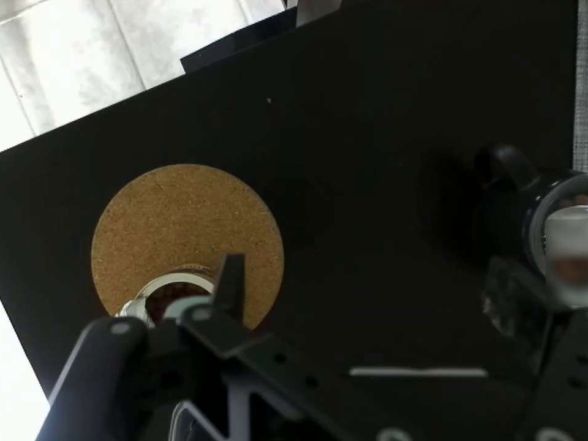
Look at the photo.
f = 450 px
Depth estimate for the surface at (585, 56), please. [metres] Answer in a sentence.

Seen from the camera, the surface at (585, 56) lies at a depth of 0.439 metres.

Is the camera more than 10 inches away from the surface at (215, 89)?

Yes.

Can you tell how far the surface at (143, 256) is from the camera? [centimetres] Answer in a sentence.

From the viewpoint of this photo, the surface at (143, 256) is 42.5 centimetres away.

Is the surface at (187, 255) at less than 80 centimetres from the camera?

Yes.

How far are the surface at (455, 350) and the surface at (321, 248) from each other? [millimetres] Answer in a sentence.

The segment joining the surface at (455, 350) and the surface at (321, 248) has a length of 168 millimetres.

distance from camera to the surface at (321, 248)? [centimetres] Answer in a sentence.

In this image, the depth of the surface at (321, 248) is roughly 44.1 centimetres.

